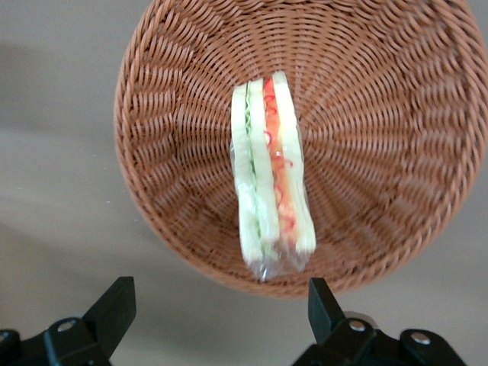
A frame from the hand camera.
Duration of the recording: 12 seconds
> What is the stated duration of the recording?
12 seconds
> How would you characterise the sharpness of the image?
Slightly soft and blurry
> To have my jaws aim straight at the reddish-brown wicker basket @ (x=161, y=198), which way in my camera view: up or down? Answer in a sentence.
Shift up, then it points at the reddish-brown wicker basket @ (x=161, y=198).
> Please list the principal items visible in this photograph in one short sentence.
A wrapped sandwich, a round wicker basket, a light grey surface and two black gripper jaws are visible.
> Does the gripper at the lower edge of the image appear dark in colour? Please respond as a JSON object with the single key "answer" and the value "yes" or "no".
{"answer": "yes"}
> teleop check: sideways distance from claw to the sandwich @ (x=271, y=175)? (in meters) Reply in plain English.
0.030 m to the right to line up with the sandwich @ (x=271, y=175).
